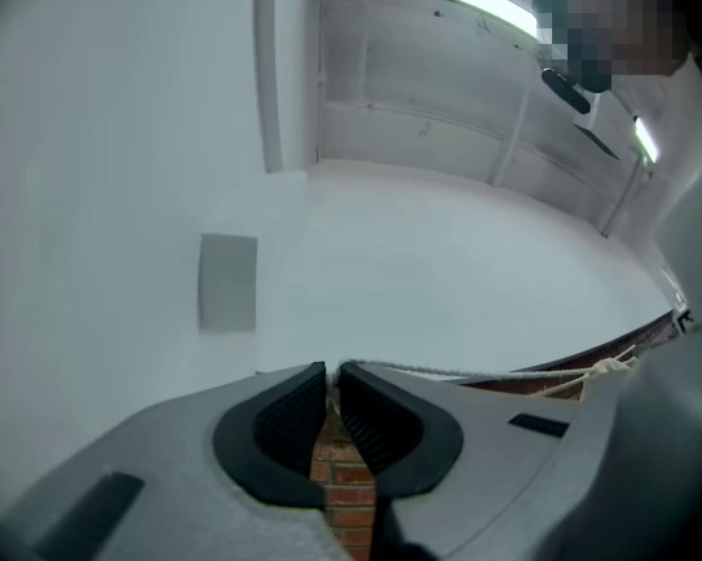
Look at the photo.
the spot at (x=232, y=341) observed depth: 39.5 cm
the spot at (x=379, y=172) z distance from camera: 136.1 cm
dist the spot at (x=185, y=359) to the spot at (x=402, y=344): 53.6 cm
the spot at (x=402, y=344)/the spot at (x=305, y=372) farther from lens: The spot at (x=402, y=344)
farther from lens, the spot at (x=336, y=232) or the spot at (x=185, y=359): The spot at (x=336, y=232)
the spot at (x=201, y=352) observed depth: 35.8 cm
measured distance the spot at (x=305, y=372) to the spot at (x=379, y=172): 155.7 cm
